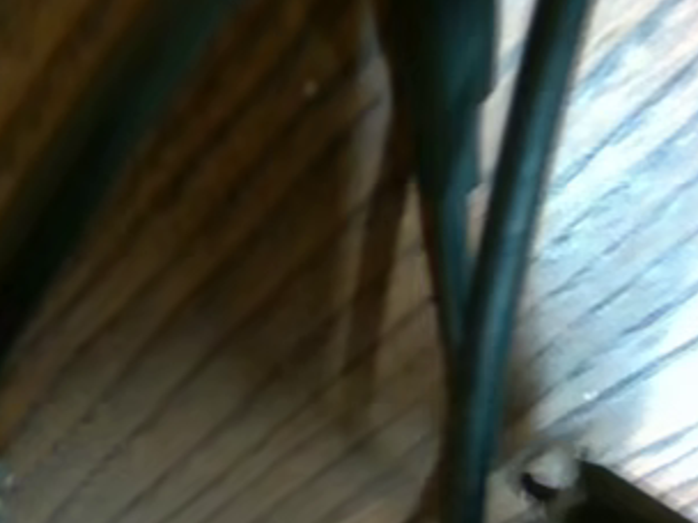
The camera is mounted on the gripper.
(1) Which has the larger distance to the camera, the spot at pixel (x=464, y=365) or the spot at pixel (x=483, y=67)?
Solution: the spot at pixel (x=464, y=365)
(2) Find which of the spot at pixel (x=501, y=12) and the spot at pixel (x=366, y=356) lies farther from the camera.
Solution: the spot at pixel (x=366, y=356)
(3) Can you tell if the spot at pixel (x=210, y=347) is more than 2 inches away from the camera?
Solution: yes
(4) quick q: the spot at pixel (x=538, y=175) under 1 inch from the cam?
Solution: no
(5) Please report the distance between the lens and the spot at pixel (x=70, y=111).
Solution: 2.9 inches
